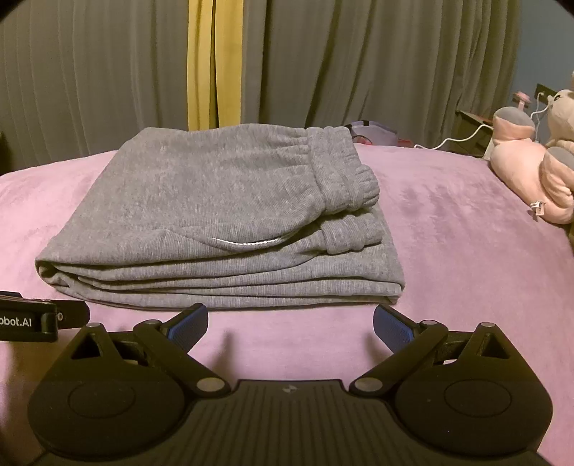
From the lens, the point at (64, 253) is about 16.0 centimetres away.
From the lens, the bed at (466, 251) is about 25.1 centimetres away.
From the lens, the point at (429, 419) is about 4.1 centimetres away.
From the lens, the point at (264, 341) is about 18.0 centimetres away.
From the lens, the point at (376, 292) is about 19.3 centimetres away.
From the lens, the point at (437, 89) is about 95.9 centimetres away.
